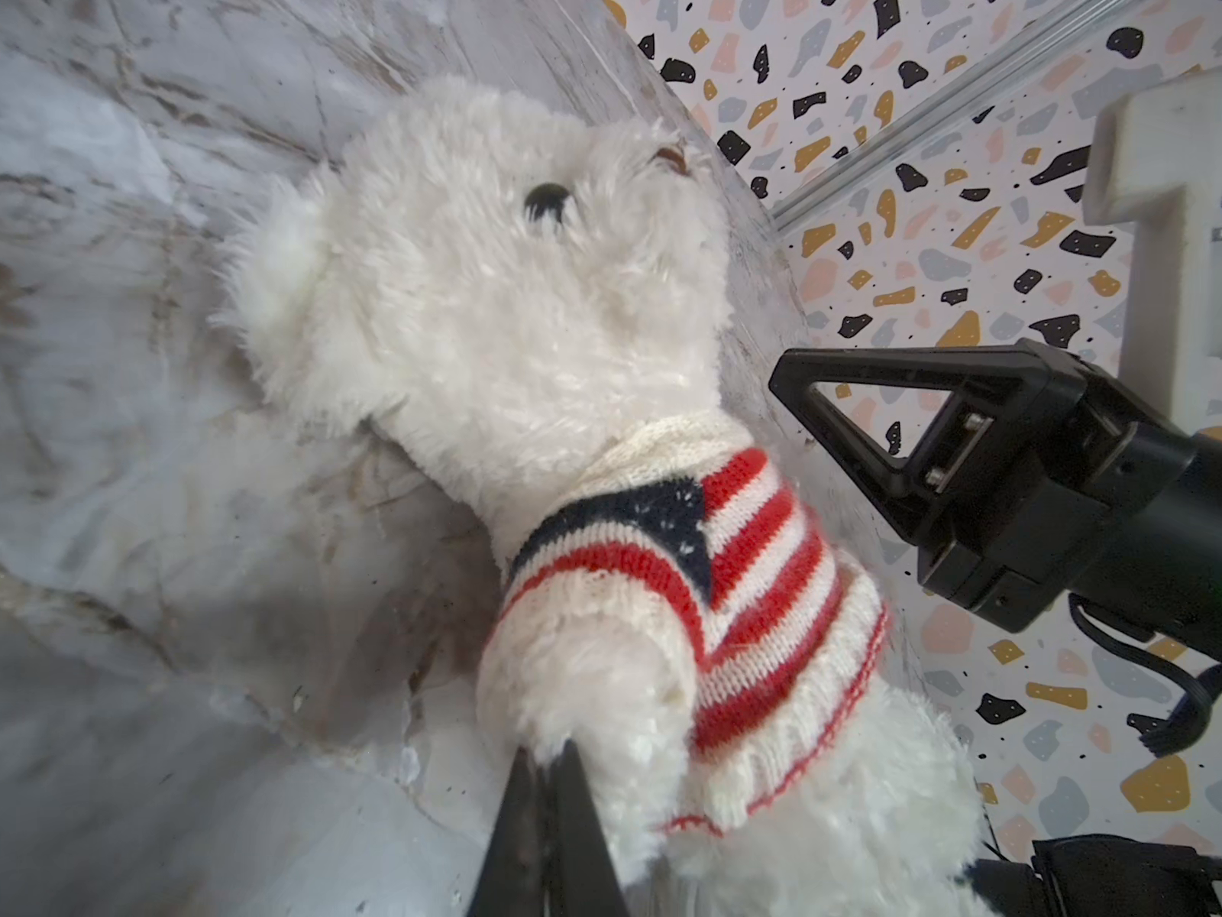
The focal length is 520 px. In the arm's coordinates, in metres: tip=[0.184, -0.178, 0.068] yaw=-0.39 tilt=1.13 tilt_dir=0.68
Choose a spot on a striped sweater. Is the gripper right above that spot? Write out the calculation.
Striped sweater: pixel (683, 520)
Where the gripper would land: (540, 781)
Gap right in the image ≈ 0.026 m
Gap up in the image ≈ 0.050 m
Image right, in the arm's axes = (cos(yaw), sin(yaw)) = (cos(-0.39), sin(-0.39)) = (0.925, -0.380)
Image up, in the arm's axes = (-sin(yaw), cos(yaw)) = (0.380, 0.925)
Move = gap right × image right + gap up × image up = 0.026 × (0.925, -0.380) + 0.050 × (0.380, 0.925) = (0.043, 0.036) m
Target = tip + move = (0.184, -0.178) + (0.043, 0.036) = (0.227, -0.142) m
Distance to move = √(0.043² + 0.036²) = 0.056 m
Lined up (within 0.02 m)? 0.056 ≥ 0.02, so no
